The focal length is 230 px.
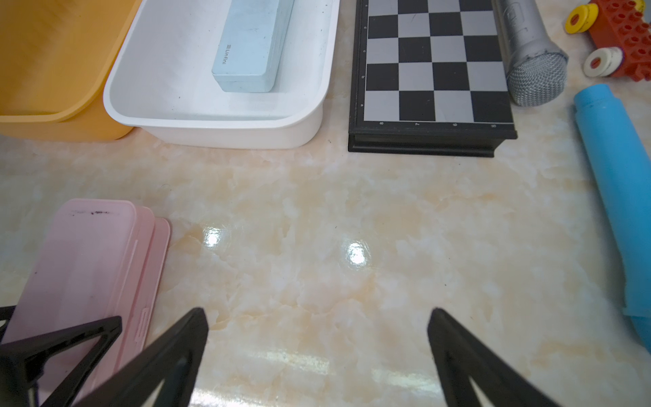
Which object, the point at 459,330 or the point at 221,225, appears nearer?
the point at 459,330

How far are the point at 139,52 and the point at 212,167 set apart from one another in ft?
0.525

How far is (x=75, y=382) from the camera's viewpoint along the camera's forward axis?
0.499 ft

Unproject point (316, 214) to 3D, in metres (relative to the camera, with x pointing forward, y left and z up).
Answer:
(0.256, 0.002, -0.020)

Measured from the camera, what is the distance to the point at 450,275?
0.222 m

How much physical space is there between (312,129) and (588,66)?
327mm

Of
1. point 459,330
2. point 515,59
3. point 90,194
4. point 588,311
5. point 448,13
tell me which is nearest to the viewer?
point 459,330

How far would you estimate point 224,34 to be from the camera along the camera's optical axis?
0.275m

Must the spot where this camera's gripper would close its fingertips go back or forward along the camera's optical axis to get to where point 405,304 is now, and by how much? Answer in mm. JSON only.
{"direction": "forward", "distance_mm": 123}

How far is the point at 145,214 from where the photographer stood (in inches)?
9.09

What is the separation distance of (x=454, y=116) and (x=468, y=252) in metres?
0.128

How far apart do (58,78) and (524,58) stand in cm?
65.8

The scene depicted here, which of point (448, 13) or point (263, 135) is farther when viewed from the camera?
point (448, 13)

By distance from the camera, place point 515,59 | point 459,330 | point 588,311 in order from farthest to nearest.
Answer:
point 515,59
point 588,311
point 459,330

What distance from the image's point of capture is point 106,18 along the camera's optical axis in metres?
0.404

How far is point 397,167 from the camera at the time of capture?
0.859 feet

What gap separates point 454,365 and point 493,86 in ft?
0.852

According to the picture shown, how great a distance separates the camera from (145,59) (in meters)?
0.291

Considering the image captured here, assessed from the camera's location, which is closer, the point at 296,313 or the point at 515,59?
the point at 296,313

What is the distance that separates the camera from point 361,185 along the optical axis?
260mm

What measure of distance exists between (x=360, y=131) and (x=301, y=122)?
6.3cm

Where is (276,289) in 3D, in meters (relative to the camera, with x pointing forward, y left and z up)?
(0.236, 0.044, -0.090)

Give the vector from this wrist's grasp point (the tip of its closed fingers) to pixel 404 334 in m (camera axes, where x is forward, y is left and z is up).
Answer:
(0.116, -0.079, -0.069)

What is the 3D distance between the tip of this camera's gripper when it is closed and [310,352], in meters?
0.148

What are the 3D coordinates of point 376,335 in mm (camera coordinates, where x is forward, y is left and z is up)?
(213, -54, -122)

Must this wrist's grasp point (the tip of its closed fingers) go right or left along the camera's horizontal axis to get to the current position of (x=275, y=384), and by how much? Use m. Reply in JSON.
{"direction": "left", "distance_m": 0.041}

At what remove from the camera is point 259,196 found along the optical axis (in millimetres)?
271
